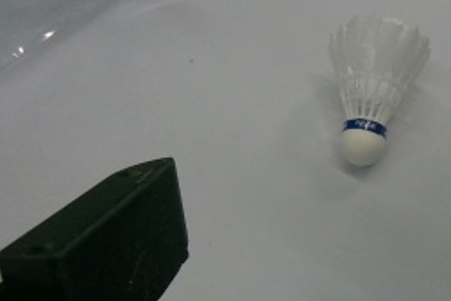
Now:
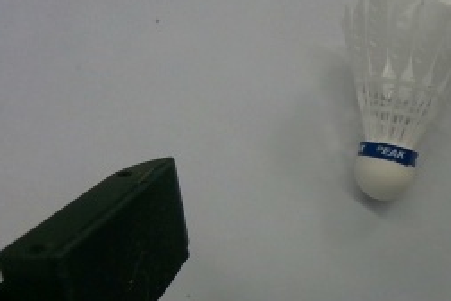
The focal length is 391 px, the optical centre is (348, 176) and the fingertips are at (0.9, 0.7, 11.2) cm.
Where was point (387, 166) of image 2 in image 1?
[364, 135]
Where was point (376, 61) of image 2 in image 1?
[352, 64]
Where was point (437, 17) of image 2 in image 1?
[391, 30]
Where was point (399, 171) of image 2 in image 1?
[374, 139]
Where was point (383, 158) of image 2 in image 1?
[361, 128]
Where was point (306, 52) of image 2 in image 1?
[302, 77]
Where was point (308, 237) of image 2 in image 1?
[305, 198]
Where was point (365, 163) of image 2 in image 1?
[347, 135]
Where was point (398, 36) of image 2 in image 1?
[365, 45]
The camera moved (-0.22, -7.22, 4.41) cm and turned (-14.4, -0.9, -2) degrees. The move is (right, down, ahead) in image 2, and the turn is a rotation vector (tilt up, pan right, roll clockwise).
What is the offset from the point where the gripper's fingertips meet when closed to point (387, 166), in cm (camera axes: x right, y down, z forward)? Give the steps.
Match in image 1: (364, 135)
Lens distortion: small
Corrected for the turn = (364, 135) rotated by (14.4, 0.9, 2) degrees = (375, 31)
Disparity in y = 31 - 166 = -135 px
Pixels from centre = 31 - 176 = -145 px
Depth = (focal length * move down - pixels from centre * move ahead) / disparity = (391 * (-7.22) - (-145) * 4.41) / (-135) = (-2823.02 - (-639.45)) / (-135) = -2183.57 / (-135) = 16.2 cm
Right of the camera = (x - centre x) * depth / focal length = (387 - 348) * 16.2 / 391 = 1.6 cm
Down from the camera = (y - centre y) * depth / focal length = (166 - 176) * 16.2 / 391 = -0.4 cm
From the fingertips = (right, down, depth) - fingertips = (1.6, -0.4, 16.2) - (0.9, 0.7, 11.2) = (0.7, -1.1, 5.0) cm
Between the fingers? no
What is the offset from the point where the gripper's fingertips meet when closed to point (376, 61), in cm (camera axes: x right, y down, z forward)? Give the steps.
Match in image 1: (352, 64)
Lens distortion: small
Corrected for the turn = (352, 64) rotated by (14.4, 0.9, 2) degrees = (365, -53)
Disparity in y = -53 - 61 = -114 px
Pixels from centre = -53 - 176 = -229 px
Depth = (focal length * move down - pixels from centre * move ahead) / disparity = (391 * (-7.22) - (-229) * 4.41) / (-114) = (-2823.02 - (-1009.89)) / (-114) = -1813.13 / (-114) = 15.9 cm
Right of the camera = (x - centre x) * depth / focal length = (376 - 348) * 15.9 / 391 = 1.1 cm
Down from the camera = (y - centre y) * depth / focal length = (61 - 176) * 15.9 / 391 = -4.7 cm
From the fingertips = (right, down, depth) - fingertips = (1.1, -4.7, 15.9) - (0.9, 0.7, 11.2) = (0.2, -5.4, 4.7) cm
Between the fingers? no
